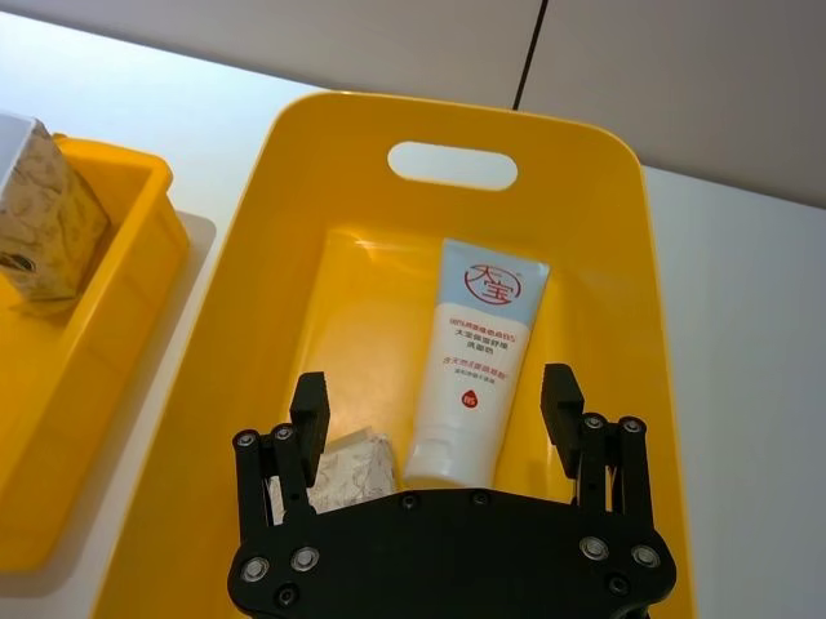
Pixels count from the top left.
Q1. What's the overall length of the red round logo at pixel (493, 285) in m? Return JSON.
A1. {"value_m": 0.039}

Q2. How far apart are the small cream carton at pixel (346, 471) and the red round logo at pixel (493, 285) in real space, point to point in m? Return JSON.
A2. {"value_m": 0.155}

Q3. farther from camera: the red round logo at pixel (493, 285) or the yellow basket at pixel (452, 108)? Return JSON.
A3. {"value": "red round logo"}

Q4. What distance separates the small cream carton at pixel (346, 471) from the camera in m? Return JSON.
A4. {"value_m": 0.287}

